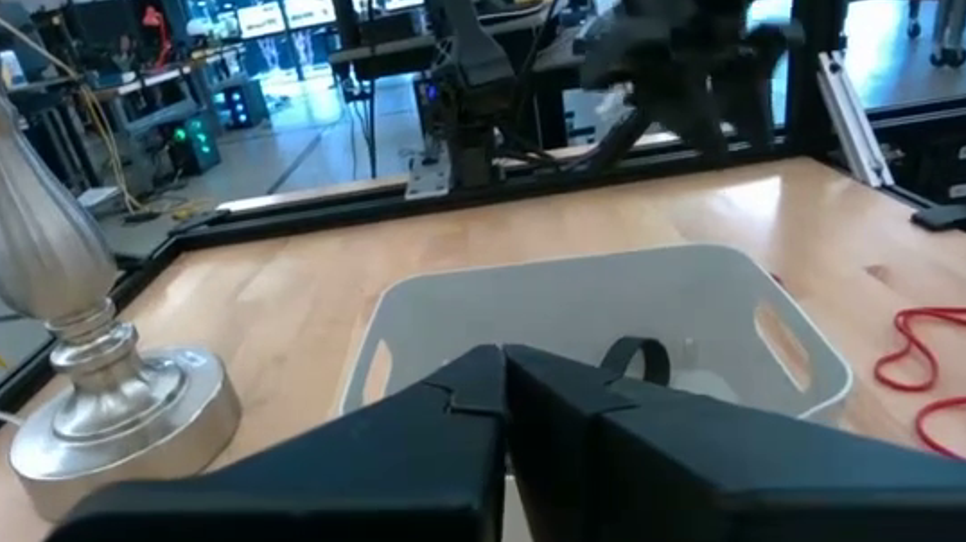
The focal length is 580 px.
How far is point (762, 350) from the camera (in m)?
0.282
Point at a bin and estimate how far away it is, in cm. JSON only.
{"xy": [580, 322], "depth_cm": 33.6}
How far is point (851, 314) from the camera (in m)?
0.365
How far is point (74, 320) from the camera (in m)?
0.322
